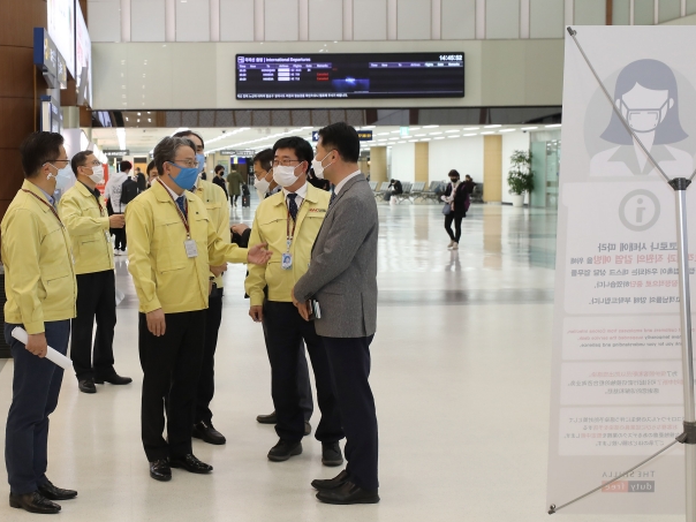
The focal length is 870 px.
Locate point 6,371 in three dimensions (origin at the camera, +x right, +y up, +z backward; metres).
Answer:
(-2.57, -0.83, -6.57)

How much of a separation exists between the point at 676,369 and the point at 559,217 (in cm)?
73

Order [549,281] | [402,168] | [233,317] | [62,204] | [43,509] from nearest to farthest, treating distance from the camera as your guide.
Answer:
1. [43,509]
2. [62,204]
3. [233,317]
4. [549,281]
5. [402,168]

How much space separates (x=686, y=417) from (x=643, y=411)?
8.0 inches

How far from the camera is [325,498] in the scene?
3.89 meters

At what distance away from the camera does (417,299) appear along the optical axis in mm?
10269

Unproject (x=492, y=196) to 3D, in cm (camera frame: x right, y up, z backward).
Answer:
(688, 307, -4159)

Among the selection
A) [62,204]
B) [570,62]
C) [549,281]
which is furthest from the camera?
[549,281]

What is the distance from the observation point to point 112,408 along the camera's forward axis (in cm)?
551

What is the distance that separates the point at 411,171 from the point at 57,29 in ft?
125

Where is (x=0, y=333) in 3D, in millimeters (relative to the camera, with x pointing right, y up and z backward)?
(-2837, -593, -7122)

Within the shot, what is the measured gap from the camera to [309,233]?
4.48 metres

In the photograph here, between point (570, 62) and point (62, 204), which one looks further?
point (62, 204)

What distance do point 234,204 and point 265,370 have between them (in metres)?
24.1

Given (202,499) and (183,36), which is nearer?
(202,499)

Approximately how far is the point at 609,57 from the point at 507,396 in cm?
304

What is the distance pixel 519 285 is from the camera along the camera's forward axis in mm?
11415

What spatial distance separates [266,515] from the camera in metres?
3.74

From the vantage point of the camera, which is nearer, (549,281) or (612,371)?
(612,371)

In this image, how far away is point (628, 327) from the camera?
3.25 m

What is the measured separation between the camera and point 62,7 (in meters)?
11.7

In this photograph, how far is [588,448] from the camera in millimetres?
3322

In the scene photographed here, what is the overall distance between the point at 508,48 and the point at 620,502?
18466mm
